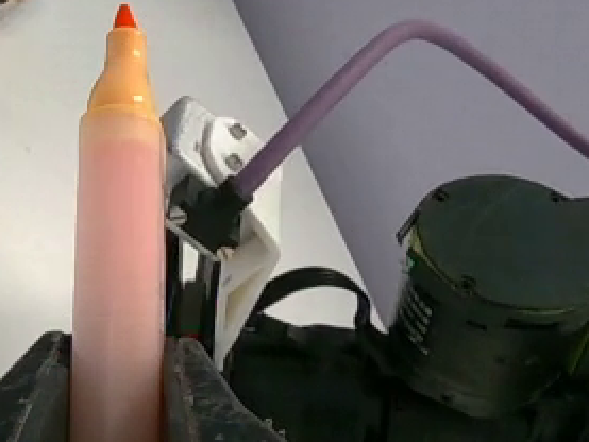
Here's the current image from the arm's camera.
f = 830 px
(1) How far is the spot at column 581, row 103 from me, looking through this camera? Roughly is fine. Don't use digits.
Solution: Eight hundred twenty-two millimetres.
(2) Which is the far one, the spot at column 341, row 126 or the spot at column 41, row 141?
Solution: The spot at column 341, row 126.
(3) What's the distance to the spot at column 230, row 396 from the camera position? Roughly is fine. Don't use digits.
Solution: One hundred nine millimetres.
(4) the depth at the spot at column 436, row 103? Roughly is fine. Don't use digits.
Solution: Eight hundred seventy-seven millimetres.
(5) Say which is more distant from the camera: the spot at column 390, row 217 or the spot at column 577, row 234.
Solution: The spot at column 390, row 217.
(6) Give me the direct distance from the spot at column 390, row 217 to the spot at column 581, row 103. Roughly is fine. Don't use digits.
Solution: Two hundred five millimetres.
